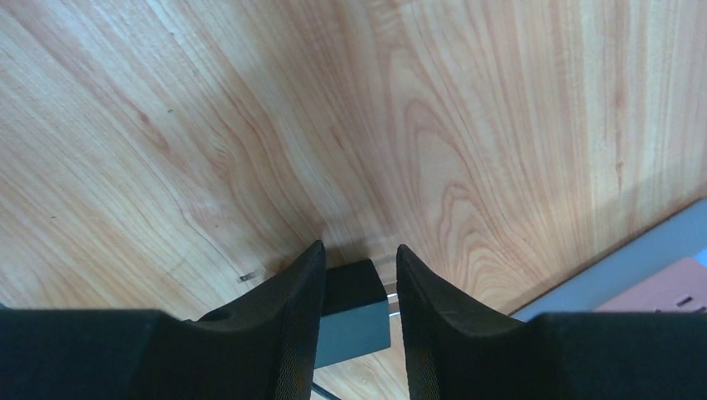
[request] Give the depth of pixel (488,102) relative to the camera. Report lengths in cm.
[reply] 14 centimeters
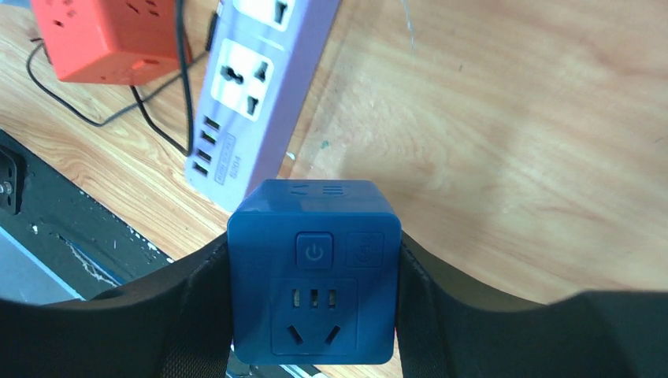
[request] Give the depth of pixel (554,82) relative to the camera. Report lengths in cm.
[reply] 15 centimeters
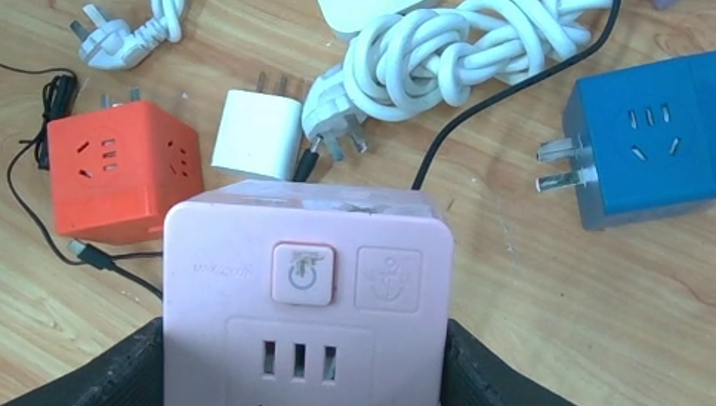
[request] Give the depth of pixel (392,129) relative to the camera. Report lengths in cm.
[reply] 35 centimeters
